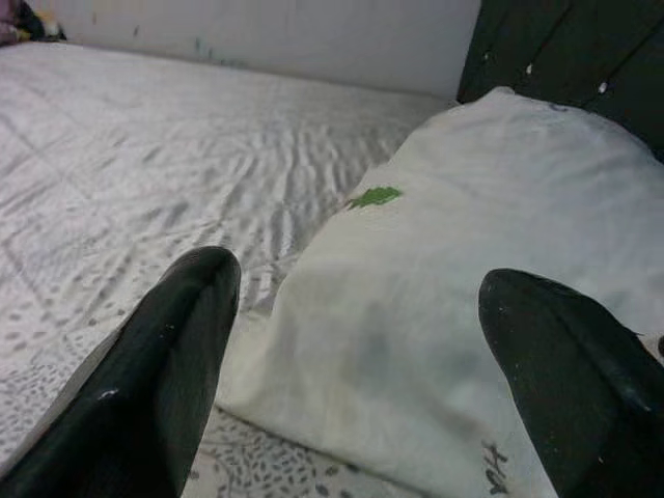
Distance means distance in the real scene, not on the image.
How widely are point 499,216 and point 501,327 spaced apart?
21.9 cm

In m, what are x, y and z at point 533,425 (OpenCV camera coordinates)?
(0.038, 0.034, 0.081)

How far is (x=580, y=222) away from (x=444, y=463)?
0.182 meters

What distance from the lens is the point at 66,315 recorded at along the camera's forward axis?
13.19 inches

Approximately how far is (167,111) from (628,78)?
2.665 feet

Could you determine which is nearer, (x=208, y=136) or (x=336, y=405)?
(x=336, y=405)

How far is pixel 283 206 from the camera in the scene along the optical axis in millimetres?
562

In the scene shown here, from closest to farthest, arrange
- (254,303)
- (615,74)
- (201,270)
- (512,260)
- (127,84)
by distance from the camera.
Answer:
(201,270)
(512,260)
(254,303)
(615,74)
(127,84)

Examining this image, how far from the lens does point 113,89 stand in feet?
3.003

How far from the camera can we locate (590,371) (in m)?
0.064

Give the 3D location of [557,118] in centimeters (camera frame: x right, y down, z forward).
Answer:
(23.3, -13.5, 43.7)

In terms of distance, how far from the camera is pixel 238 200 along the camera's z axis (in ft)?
1.826

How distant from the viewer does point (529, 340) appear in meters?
0.083

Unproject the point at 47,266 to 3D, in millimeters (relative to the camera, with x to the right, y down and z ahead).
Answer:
(-265, 17, 385)

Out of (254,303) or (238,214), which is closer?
(254,303)

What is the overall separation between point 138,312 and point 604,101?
833 millimetres

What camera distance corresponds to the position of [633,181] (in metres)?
0.331

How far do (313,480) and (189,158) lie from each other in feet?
1.762

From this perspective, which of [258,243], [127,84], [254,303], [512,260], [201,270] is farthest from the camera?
[127,84]

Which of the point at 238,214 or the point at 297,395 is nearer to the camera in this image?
the point at 297,395

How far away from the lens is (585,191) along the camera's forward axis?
12.35 inches

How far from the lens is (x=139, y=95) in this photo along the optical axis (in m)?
0.897

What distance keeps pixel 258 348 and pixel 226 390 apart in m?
0.047
